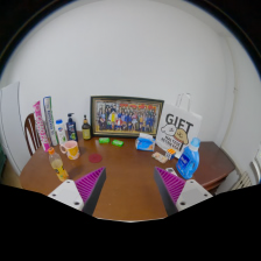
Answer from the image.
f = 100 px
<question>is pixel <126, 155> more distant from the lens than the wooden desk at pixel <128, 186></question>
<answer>yes</answer>
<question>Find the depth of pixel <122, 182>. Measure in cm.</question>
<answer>48.4 cm</answer>
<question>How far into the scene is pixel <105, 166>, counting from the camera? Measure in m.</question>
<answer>0.577 m</answer>
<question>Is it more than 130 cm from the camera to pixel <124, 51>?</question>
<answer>no</answer>
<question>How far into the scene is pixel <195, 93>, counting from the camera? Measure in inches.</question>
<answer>34.2 in</answer>
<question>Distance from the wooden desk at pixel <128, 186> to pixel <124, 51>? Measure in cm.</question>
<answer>97.1 cm</answer>
